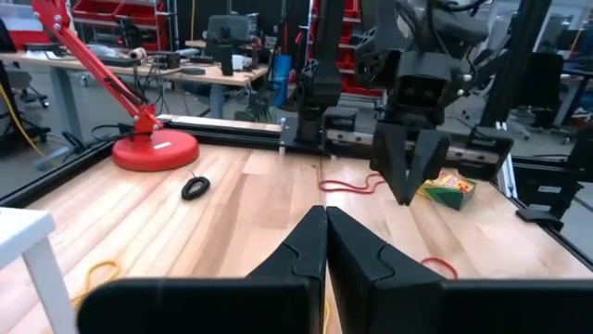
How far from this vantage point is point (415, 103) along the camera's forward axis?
30.1 centimetres

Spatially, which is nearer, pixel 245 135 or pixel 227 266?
pixel 227 266

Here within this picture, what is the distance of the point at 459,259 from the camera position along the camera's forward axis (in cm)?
36.7

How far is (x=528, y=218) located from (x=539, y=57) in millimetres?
4006

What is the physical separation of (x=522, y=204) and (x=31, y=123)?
320.1 centimetres

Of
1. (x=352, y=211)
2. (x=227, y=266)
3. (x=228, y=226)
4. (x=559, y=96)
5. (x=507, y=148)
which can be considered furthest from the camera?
(x=559, y=96)

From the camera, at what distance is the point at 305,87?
0.574 meters

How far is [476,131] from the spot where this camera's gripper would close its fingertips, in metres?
0.243

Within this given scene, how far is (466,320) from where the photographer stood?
3.6 cm

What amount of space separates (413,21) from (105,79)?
0.479 metres

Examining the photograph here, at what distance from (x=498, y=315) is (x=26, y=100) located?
139.58 inches

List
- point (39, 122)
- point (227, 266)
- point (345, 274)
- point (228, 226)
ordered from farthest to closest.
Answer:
point (39, 122) > point (228, 226) > point (227, 266) > point (345, 274)

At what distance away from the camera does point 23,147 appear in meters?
2.389

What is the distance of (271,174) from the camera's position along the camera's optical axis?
0.535 meters

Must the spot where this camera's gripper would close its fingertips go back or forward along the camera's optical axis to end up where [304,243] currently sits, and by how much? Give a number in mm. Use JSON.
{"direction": "back", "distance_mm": 34}

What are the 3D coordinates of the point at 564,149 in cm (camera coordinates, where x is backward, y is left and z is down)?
(-326.1, -292.2, -21.6)

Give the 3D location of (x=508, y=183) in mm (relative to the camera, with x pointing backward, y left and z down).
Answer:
(-546, -384, 25)

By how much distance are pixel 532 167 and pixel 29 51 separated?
8.781 ft

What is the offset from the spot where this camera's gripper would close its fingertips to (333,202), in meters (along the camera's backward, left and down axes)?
(-0.355, -0.043, 0.032)

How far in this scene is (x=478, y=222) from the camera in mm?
447

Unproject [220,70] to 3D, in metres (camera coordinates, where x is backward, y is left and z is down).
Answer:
(-1.924, 0.501, -0.633)

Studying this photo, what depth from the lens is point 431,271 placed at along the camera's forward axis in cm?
6.1

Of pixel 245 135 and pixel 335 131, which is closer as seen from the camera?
pixel 335 131

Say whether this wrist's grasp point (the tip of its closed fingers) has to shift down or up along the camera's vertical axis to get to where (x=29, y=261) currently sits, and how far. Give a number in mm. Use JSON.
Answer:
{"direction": "down", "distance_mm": 29}

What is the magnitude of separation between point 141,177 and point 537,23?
716mm

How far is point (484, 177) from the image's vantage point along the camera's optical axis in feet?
1.008

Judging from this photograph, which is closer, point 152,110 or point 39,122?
point 152,110
